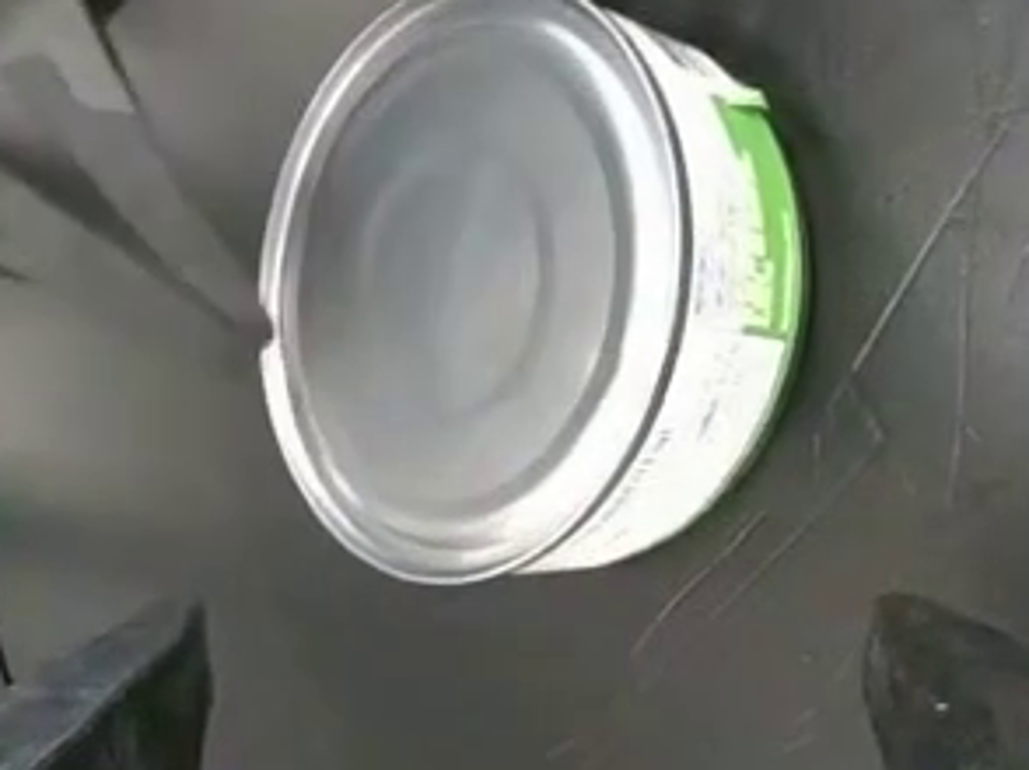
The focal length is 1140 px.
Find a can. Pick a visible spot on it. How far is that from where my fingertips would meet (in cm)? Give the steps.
Where the fingertips would meet: at (567, 658), depth ~ 10.9 cm
Can: at (537, 246), depth ~ 14.4 cm
Forward = object depth - fingertip depth = 14.4 - 10.9 = 3.5 cm
Right of the fingertips ~ 0.0 cm
Down from the fingertips ~ -4.6 cm
Total distance = sqrt(forward**2 + right**2 + down**2) = sqrt(3.5**2 + 0.0**2 + (-4.6)**2) = 5.8 cm
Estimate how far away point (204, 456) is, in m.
0.274
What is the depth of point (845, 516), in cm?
15.5
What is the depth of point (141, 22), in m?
0.301
